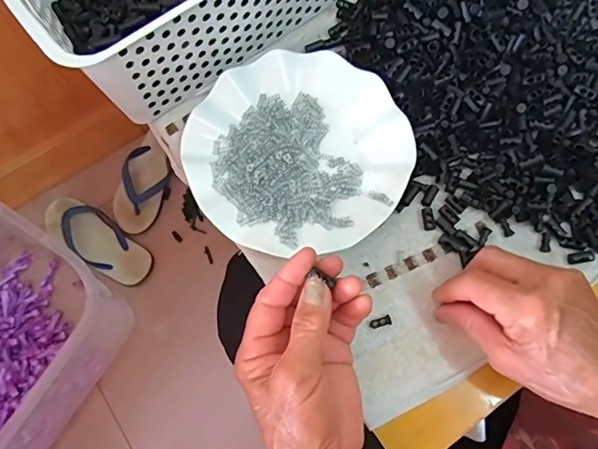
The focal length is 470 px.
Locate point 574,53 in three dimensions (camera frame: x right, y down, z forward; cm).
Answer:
(24.3, -15.0, 41.1)

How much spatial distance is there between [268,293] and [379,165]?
0.514ft

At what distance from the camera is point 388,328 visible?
0.37 metres

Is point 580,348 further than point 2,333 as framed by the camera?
No

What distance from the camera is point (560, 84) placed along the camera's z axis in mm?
405

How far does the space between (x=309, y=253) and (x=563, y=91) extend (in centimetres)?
27.9

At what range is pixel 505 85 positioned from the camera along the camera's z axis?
40.5 centimetres

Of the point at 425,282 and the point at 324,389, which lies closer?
the point at 324,389

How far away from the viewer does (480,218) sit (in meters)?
0.39

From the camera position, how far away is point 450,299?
1.124ft

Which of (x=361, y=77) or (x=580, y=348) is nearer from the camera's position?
(x=580, y=348)

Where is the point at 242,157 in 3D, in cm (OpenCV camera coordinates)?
(-4.8, -5.7, 39.8)

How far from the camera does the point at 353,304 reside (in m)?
0.30

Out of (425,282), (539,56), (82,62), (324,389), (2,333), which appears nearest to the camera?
(324,389)

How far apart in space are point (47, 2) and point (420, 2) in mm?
347

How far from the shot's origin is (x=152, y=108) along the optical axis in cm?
40.7

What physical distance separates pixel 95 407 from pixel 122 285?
0.702 ft

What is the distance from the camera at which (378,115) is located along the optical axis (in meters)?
0.41

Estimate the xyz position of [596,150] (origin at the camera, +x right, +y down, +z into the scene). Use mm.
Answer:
(252, -63, 396)

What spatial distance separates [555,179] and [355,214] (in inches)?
6.59

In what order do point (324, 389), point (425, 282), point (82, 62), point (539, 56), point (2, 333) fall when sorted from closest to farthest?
point (324, 389) → point (82, 62) → point (425, 282) → point (539, 56) → point (2, 333)

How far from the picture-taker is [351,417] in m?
0.29

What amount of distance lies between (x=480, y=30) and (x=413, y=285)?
0.748 feet
